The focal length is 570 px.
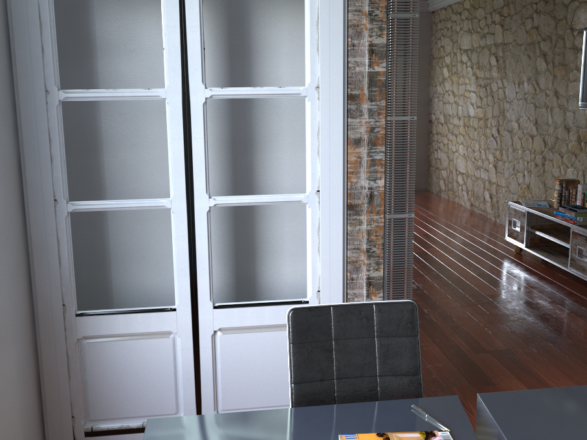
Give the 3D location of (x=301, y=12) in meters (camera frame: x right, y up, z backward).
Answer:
(0.03, 0.93, -2.51)

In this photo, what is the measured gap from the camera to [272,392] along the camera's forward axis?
251 centimetres

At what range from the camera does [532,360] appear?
3486 mm

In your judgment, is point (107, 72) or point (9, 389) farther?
point (107, 72)

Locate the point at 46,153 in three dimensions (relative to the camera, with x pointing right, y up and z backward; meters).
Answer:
(-0.94, 0.25, -2.15)

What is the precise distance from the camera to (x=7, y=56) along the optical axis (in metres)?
2.06

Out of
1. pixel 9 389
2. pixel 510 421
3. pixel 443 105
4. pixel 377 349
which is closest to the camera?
pixel 510 421

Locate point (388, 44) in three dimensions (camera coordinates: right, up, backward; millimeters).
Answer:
(378, 695, -2246)

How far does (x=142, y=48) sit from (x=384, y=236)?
1.32 meters

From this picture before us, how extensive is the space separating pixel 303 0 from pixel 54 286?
5.27 feet

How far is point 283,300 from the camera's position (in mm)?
2433

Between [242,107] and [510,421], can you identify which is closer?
[510,421]

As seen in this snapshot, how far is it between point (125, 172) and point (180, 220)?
0.47 metres

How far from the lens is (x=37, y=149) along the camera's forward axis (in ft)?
7.02

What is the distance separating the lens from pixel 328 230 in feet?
7.76

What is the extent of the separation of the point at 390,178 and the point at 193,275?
894 millimetres

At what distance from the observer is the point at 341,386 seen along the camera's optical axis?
6.10ft

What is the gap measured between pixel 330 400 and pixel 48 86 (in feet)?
4.96

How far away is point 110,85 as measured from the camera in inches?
97.2

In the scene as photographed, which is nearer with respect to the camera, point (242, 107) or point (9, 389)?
point (9, 389)

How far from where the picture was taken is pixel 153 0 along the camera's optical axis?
95.2 inches

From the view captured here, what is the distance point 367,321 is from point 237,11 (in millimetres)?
1466

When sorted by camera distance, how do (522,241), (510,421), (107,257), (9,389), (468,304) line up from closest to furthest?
(510,421)
(9,389)
(107,257)
(468,304)
(522,241)
